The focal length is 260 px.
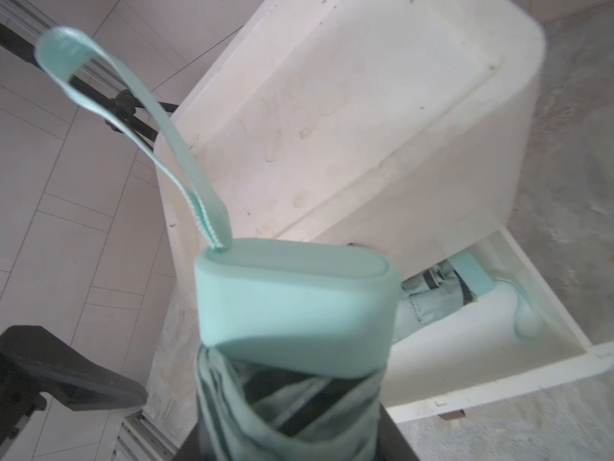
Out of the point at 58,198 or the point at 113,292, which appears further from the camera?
the point at 113,292

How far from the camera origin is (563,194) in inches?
12.16

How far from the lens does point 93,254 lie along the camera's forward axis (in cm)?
56.6

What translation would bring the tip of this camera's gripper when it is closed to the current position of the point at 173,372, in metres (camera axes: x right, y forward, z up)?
(-0.314, 0.489, -0.258)

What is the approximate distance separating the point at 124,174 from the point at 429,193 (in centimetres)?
69.5

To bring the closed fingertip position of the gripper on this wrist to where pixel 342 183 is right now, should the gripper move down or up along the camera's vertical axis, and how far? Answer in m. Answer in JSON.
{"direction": "up", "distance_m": 0.083}

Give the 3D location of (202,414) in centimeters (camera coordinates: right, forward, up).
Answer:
(-2.9, 6.7, -4.7)

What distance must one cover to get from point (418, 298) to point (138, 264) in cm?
65.3

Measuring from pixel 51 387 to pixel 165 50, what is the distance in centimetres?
55.4

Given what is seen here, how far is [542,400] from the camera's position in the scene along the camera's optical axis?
0.873ft

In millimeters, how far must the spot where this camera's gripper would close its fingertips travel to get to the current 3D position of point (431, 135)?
132

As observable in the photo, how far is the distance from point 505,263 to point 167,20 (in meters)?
0.614

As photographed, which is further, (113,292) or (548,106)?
(113,292)

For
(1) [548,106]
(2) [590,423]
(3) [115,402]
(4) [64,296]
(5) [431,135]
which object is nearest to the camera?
(5) [431,135]

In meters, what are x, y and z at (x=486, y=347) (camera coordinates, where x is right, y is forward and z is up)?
(0.203, 0.299, -0.124)

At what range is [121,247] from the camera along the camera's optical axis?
0.609 meters

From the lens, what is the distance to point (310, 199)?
0.185 meters

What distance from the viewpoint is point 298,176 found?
20.1cm

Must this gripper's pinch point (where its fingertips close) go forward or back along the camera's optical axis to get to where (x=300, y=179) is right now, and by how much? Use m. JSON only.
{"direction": "forward", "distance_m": 0.106}

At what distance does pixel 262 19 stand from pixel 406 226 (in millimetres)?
206

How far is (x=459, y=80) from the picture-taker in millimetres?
149

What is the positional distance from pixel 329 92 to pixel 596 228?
31.1 centimetres

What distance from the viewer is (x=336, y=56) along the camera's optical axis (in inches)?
8.45

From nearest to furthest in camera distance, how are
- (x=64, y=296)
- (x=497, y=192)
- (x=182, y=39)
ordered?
(x=497, y=192), (x=182, y=39), (x=64, y=296)

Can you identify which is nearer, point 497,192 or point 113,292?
point 497,192

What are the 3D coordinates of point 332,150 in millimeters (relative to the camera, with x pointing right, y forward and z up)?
(17, 190, 53)

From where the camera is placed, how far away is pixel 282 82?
0.249m
